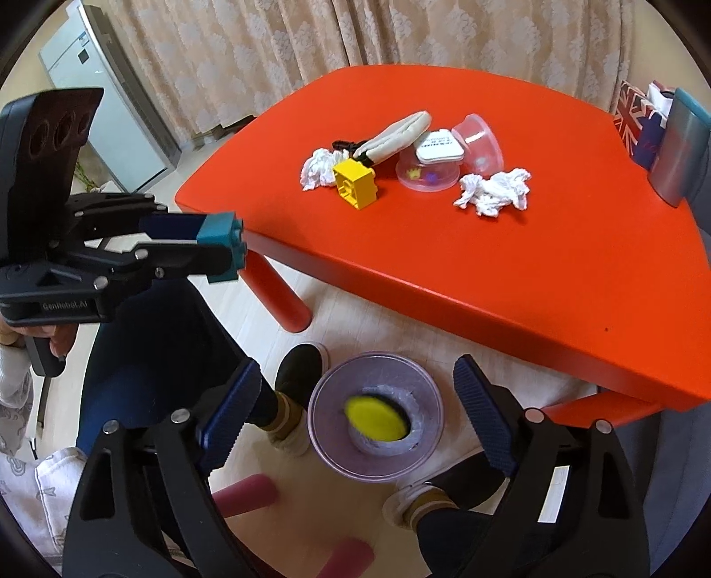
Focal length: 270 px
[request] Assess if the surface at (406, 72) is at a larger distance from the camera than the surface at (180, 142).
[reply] no
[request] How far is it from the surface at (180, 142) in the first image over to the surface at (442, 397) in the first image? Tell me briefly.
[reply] approx 2.365 m
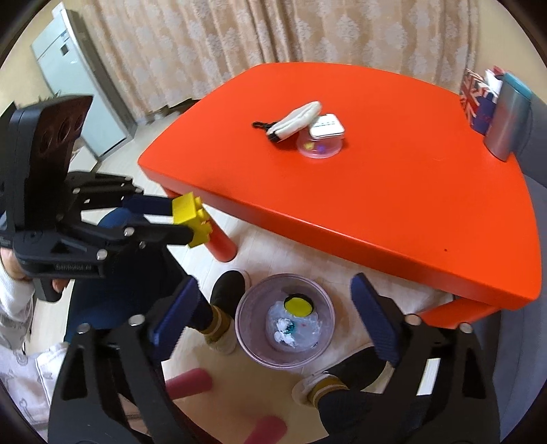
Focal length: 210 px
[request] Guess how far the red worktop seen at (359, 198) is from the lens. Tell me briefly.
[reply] About 0.208 m.
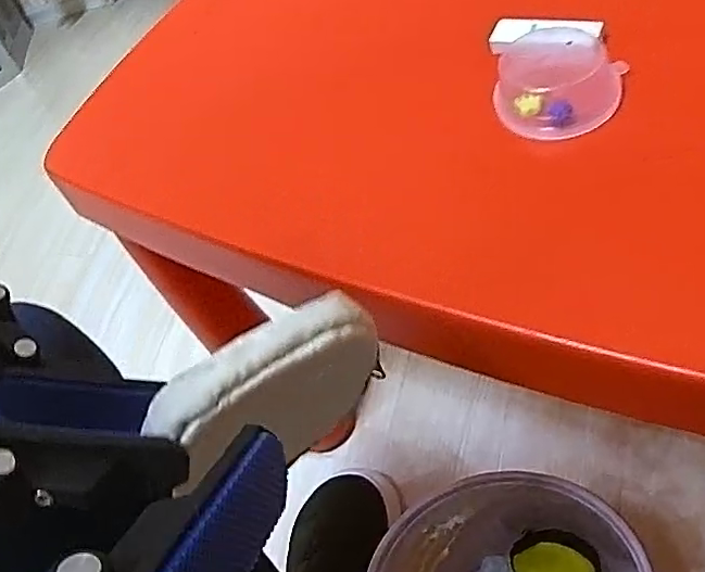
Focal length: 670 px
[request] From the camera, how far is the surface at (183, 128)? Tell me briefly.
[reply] About 0.396 m from the camera.
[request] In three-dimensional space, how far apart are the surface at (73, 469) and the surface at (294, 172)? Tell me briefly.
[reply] Somewhere around 0.210 m.
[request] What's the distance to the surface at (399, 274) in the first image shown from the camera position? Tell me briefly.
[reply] Estimated at 0.185 m.
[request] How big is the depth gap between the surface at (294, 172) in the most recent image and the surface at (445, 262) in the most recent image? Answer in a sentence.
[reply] My estimate is 0.067 m.
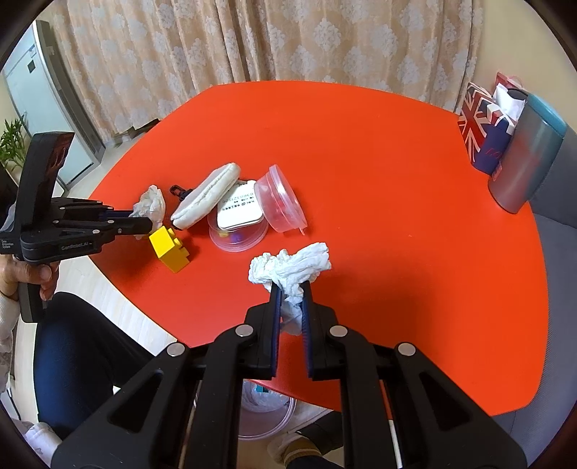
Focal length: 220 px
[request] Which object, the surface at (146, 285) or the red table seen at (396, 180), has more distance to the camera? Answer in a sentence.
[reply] That's the red table seen at (396, 180).
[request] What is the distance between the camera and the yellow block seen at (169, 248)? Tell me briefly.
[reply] 0.172 m or so.
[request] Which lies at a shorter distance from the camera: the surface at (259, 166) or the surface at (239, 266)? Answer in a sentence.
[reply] The surface at (239, 266) is closest.
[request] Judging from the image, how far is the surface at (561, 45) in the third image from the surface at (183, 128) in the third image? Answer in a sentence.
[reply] That's roughly 0.231 m.
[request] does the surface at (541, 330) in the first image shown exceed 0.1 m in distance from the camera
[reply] yes
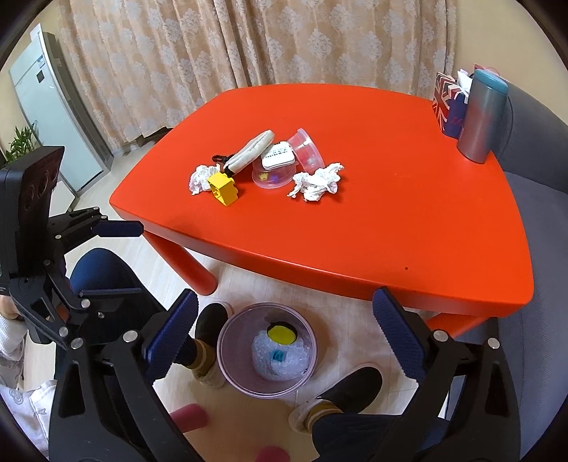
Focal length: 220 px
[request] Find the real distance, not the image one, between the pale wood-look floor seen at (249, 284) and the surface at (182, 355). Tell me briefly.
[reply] 0.353 m
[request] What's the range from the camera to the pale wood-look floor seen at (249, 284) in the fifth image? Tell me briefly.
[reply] Looks like 0.716 m.
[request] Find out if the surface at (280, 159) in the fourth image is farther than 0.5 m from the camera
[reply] no
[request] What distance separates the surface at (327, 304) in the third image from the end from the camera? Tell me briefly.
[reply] Looks like 0.190 m.
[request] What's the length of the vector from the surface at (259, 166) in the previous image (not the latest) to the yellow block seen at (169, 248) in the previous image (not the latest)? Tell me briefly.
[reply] Approximately 0.149 m.
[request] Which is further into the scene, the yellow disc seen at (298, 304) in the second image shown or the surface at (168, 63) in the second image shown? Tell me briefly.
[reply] Probably the surface at (168, 63) in the second image shown.
